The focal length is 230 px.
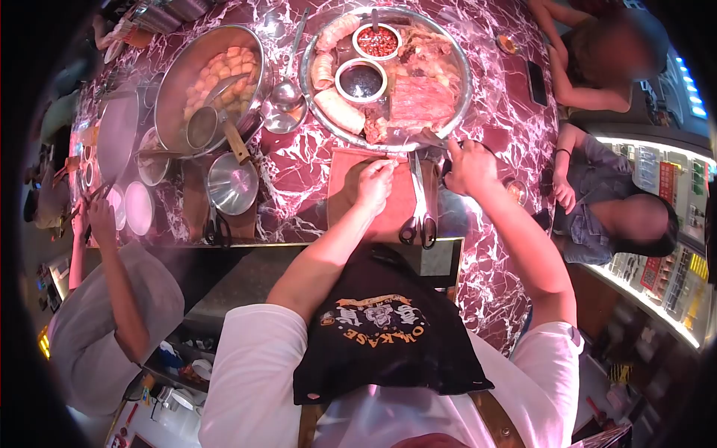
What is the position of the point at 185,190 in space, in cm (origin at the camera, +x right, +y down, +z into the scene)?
(-56.4, -13.0, 51.3)

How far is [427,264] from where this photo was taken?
5.083ft

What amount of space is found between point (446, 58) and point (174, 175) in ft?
2.83

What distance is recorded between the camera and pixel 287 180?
1.771 feet

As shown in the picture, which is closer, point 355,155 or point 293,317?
point 293,317

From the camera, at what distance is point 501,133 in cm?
54.0

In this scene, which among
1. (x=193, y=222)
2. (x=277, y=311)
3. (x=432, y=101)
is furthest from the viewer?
(x=193, y=222)

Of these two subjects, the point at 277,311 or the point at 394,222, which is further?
the point at 394,222

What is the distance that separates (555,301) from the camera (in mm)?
269

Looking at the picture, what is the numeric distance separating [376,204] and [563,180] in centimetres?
58.0

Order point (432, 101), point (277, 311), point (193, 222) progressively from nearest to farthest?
1. point (277, 311)
2. point (432, 101)
3. point (193, 222)

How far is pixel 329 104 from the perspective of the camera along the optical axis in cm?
45.4

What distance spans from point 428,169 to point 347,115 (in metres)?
0.23

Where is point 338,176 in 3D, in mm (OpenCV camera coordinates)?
(-83, -137, 539)

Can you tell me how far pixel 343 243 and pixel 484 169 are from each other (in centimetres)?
29.7

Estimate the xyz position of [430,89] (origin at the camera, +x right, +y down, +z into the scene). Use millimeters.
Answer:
(137, -341, 454)

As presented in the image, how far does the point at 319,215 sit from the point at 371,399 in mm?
454

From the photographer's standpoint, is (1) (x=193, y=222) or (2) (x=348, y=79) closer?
(2) (x=348, y=79)

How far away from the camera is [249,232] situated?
1.786 ft

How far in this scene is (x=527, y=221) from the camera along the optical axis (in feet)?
1.07

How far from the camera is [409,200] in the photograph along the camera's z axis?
57.2 cm

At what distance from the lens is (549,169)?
58.2cm

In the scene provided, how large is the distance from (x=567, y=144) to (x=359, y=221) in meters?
0.76
